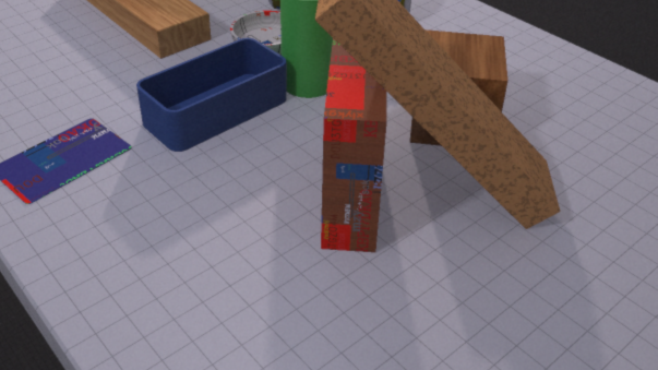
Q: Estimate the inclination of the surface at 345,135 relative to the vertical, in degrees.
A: around 0°
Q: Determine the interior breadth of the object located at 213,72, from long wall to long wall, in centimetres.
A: around 4.9 cm
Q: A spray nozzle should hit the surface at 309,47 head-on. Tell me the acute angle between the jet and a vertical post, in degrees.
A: around 90°
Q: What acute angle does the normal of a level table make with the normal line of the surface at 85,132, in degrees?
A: around 0°
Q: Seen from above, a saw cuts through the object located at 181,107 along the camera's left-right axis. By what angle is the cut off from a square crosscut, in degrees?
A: around 47°
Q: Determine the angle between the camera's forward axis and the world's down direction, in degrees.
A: around 49°
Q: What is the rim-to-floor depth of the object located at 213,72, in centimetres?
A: around 3.4 cm
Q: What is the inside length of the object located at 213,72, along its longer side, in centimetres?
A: around 10.5 cm
